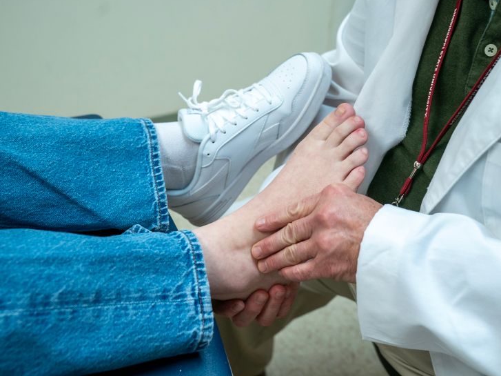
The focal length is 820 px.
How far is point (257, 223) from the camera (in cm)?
87.8
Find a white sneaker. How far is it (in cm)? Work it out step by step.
Pixel: (246, 132)
Edge pixels: (173, 209), (319, 56)
Size in pixels = √((319 − 173)² + (209 − 56)²) = 211 px
Real size ≈ 26.0 cm
Depth = focal length × real size / size in pixels = 820 × 26.0 / 211 = 101.0 cm
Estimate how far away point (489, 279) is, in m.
0.746
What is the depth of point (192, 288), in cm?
74.3
